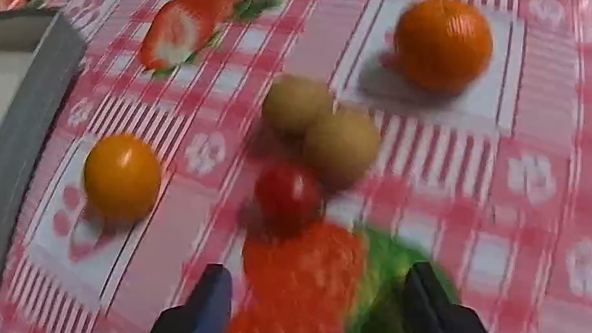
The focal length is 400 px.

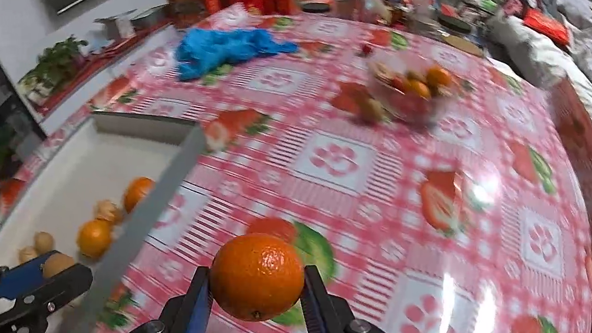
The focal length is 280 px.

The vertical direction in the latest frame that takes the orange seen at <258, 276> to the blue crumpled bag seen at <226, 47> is up.
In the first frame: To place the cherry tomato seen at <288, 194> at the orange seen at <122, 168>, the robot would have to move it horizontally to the left in the image.
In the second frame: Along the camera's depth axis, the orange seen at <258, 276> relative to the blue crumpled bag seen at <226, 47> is closer.
